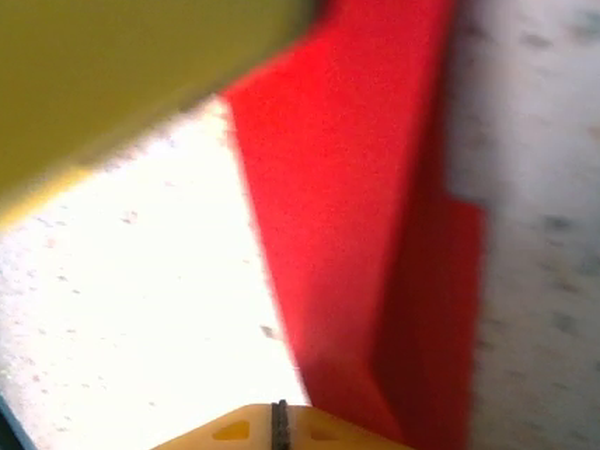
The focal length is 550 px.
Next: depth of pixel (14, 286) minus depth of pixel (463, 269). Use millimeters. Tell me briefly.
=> 167 mm, approximately.
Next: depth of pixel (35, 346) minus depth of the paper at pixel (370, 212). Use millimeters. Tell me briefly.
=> 167 mm, approximately.
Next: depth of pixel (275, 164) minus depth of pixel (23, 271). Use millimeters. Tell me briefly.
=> -139 mm, approximately.
